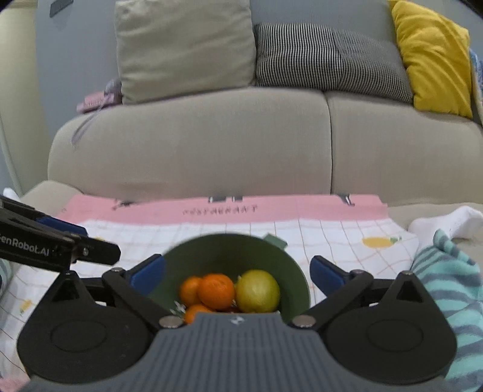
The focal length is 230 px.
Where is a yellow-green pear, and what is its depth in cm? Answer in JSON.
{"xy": [257, 291], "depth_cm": 25.8}
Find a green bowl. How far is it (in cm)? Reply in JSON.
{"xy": [229, 253], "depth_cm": 32.3}
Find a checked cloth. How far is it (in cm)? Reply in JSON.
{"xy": [332, 238], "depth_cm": 41.1}
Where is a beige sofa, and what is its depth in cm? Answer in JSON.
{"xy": [193, 142], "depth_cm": 55.7}
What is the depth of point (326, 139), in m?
0.53
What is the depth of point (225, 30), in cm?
49.4
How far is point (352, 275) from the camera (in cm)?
9.0
